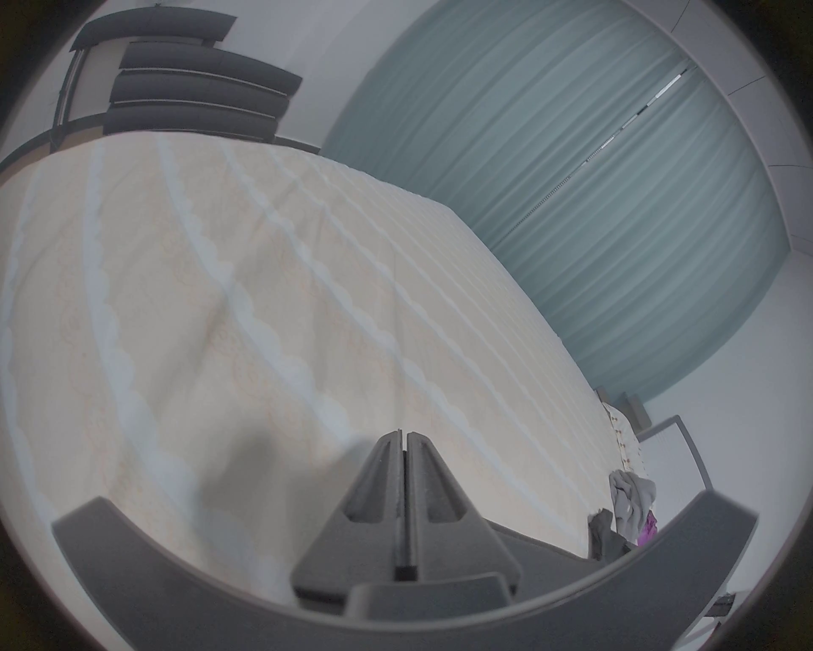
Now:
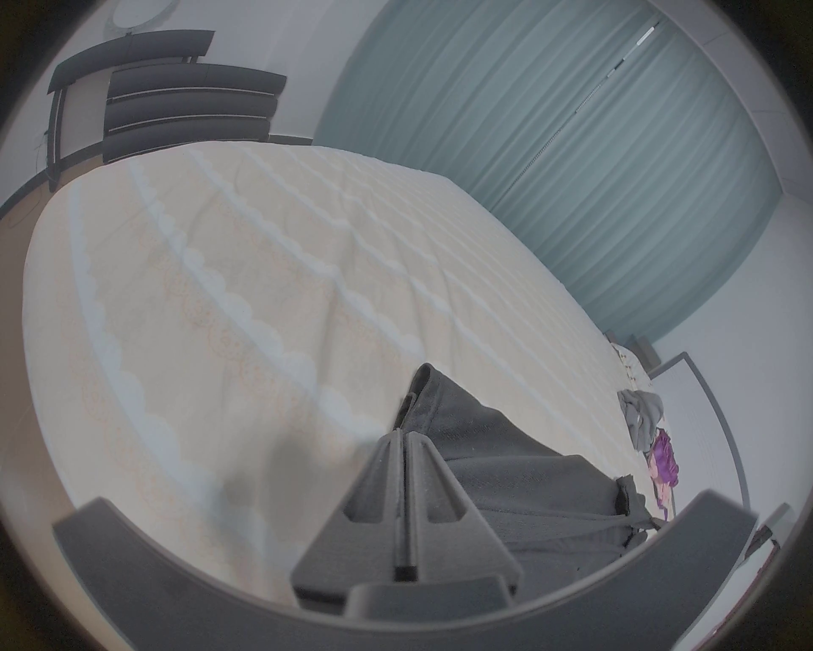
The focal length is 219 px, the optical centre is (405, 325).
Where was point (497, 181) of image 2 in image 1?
[502, 218]
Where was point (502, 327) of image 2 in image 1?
[486, 461]
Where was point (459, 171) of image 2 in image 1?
[464, 203]
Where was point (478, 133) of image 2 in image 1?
[489, 165]
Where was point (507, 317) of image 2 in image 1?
[497, 432]
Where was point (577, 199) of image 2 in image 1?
[585, 247]
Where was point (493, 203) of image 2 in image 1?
[495, 241]
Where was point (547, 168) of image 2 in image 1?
[557, 211]
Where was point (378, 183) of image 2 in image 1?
[347, 203]
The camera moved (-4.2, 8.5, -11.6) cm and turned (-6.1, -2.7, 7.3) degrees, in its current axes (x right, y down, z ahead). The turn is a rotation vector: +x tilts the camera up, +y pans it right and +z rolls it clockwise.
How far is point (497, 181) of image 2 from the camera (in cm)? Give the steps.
Same point in image 1: (502, 218)
Lens distortion: too large to triangulate
Estimated depth ≈ 120.8 cm
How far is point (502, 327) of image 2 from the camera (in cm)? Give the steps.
Same point in image 1: (486, 461)
Lens distortion: too large to triangulate
Estimated depth ≈ 28.6 cm
